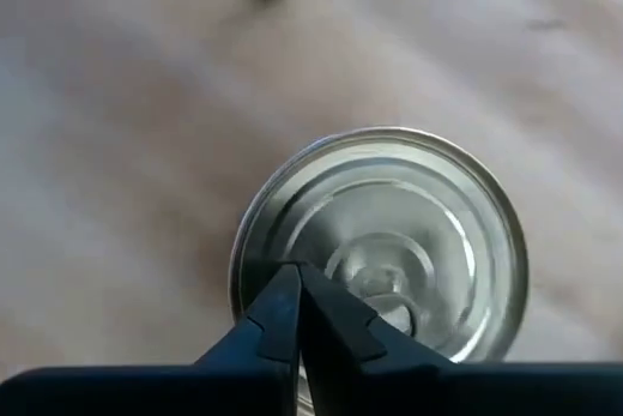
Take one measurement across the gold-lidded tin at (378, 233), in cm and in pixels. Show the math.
Actual span ~ 9.9 cm
Edge pixels: (248, 208), (526, 263)
Span in the image = sqrt((526 - 248)**2 + (263 - 208)**2) = 283 px
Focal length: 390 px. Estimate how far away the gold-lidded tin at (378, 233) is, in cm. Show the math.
Distance = focal length * actual span / span in the image = 390 * 9.9 / 283 = 13.6 cm
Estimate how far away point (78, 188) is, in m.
0.129
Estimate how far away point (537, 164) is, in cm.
14.4
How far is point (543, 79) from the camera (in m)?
0.141
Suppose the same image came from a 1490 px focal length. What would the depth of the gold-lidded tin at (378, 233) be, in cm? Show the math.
Distance = focal length * actual span / span in the image = 1490 * 9.9 / 283 = 52.1 cm
